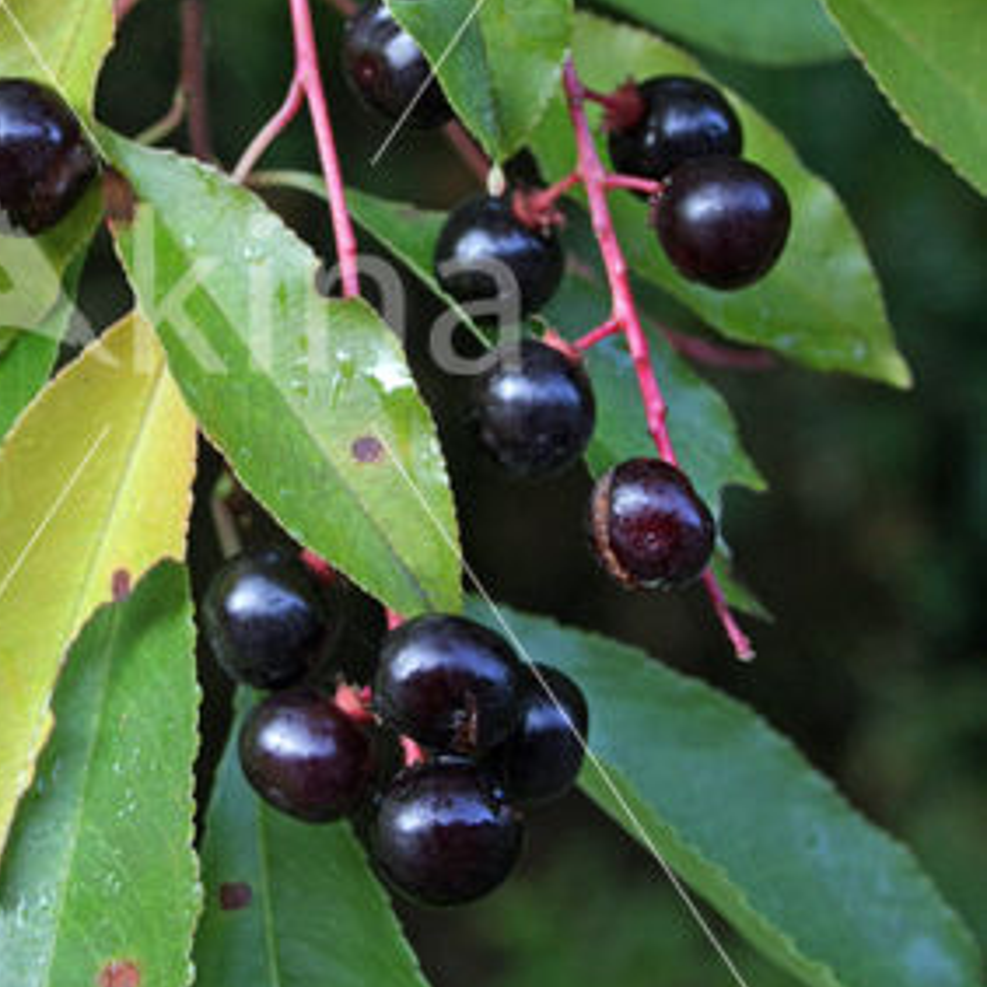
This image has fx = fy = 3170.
Question: Please estimate the real-world length of the cluster of dark berries seen at (400, 733), taking its longest visible dimension. Give it in cm. Roughly is fine. Number only.
Answer: 2

Question: So how far away from us is the black cherry berry seen at (15, 155) in this picture? Give it in cm. Roughly is fine. Number only.
Answer: 19

